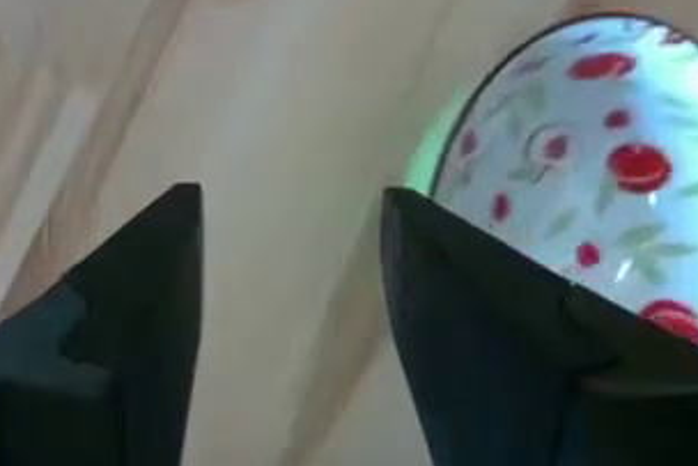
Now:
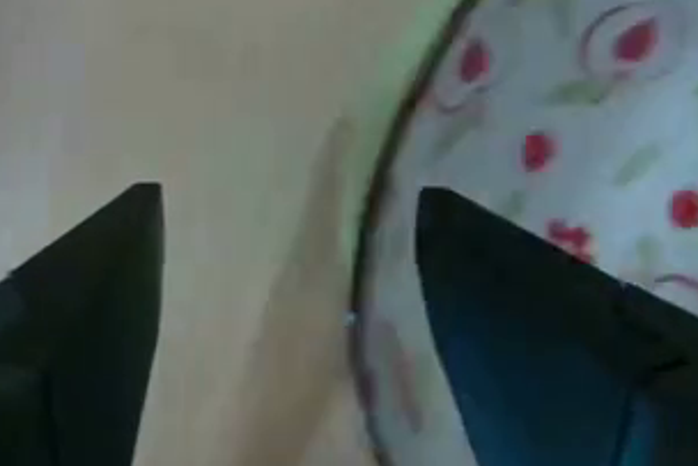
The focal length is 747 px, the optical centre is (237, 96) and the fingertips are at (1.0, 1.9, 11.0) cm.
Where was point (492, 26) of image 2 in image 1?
[478, 125]
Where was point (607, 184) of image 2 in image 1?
[542, 236]
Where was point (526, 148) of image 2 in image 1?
[496, 204]
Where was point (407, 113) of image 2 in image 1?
[440, 169]
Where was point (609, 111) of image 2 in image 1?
[541, 188]
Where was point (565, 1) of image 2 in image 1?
[518, 117]
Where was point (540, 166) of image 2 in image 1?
[504, 218]
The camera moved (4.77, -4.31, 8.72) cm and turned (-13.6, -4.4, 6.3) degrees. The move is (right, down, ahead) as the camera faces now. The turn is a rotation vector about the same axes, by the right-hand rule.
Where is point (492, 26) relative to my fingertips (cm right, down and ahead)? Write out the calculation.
Match in image 1: (478, 125)
Lens distortion: small
Corrected for the turn = (478, 125) rotated by (13.6, 4.4, -6.3) degrees = (542, -88)
Parallax in y = -88 - 26 = -114 px
Pixels from centre = -88 - 96 = -184 px
Depth = (focal length * move down - pixels from centre * move ahead) / parallax = (747 * (-4.31) - (-184) * 8.72) / (-114) = (-3219.57 - (-1604.48)) / (-114) = -1615.09 / (-114) = 14.2 cm
Right of the camera = (x - centre x) * depth / focal length = (492 - 237) * 14.2 / 747 = 4.8 cm
Down from the camera = (y - centre y) * depth / focal length = (26 - 96) * 14.2 / 747 = -1.3 cm
From the fingertips = (right, down, depth) - fingertips = (4.8, -1.3, 14.2) - (1.0, 1.9, 11.0) = (3.8, -3.2, 3.2) cm
If I closed now, would that point be between the fingertips? no
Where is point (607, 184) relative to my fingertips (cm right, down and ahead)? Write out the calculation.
Match in image 1: (542, 236)
Lens distortion: small
Corrected for the turn = (542, 236) rotated by (13.6, 4.4, -6.3) degrees = (612, 21)
Parallax in y = 21 - 184 = -163 px
Pixels from centre = 21 - 96 = -75 px
Depth = (focal length * move down - pixels from centre * move ahead) / parallax = (747 * (-4.31) - (-75) * 8.72) / (-163) = (-3219.57 - (-654)) / (-163) = -2565.57 / (-163) = 15.7 cm
Right of the camera = (x - centre x) * depth / focal length = (607 - 237) * 15.7 / 747 = 7.8 cm
Down from the camera = (y - centre y) * depth / focal length = (184 - 96) * 15.7 / 747 = 1.8 cm
From the fingertips = (right, down, depth) - fingertips = (7.8, 1.8, 15.7) - (1.0, 1.9, 11.0) = (6.8, -0.1, 4.7) cm
If I closed now, would that point be between the fingertips? no
